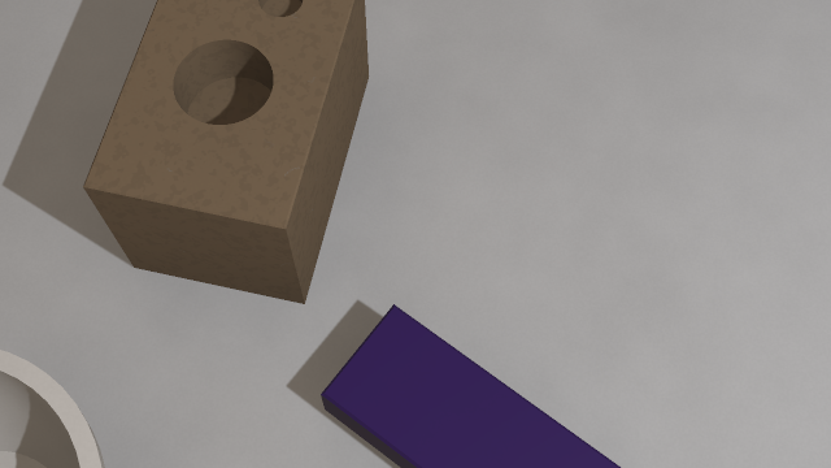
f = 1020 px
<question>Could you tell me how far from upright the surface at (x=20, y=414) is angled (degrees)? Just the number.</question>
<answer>21</answer>
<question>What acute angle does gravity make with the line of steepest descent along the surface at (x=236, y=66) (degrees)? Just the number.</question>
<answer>0</answer>
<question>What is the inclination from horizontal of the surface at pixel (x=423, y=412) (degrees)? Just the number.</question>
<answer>0</answer>
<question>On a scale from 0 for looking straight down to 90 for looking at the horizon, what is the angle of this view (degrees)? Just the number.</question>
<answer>24</answer>
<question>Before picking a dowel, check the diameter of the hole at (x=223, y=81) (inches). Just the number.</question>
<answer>1</answer>
